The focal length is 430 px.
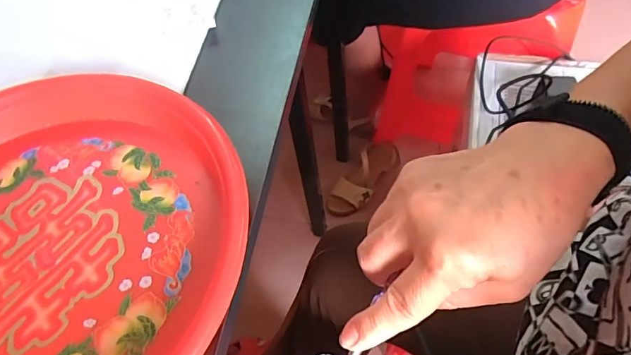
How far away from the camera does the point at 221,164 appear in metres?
0.25

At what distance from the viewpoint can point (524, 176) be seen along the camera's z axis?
0.19m

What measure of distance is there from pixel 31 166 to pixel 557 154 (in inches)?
12.23

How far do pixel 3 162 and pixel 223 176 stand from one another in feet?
0.52

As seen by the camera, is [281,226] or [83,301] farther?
[281,226]

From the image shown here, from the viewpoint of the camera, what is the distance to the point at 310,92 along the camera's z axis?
1222mm

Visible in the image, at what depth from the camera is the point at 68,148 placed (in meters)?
0.29

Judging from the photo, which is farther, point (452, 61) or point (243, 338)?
point (452, 61)

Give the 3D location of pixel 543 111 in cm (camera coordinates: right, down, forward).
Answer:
(11.5, -3.3, 21.7)

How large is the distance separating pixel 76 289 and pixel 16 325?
0.105ft

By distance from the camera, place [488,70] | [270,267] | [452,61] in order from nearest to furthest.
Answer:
1. [488,70]
2. [270,267]
3. [452,61]

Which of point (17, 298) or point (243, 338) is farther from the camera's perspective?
point (243, 338)

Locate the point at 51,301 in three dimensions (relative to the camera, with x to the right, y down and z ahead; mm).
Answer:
(-140, 66, 230)

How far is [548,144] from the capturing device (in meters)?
0.21

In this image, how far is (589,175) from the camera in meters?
0.19

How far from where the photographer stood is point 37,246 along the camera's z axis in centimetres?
24.9

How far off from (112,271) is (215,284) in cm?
6.3

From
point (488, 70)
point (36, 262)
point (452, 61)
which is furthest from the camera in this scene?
point (452, 61)

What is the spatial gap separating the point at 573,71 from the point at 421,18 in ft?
0.87

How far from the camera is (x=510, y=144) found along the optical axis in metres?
0.21

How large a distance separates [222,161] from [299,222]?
0.85 meters

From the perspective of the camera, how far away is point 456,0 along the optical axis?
0.71 metres

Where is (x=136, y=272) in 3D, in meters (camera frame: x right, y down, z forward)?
(-0.097, 0.052, 0.236)
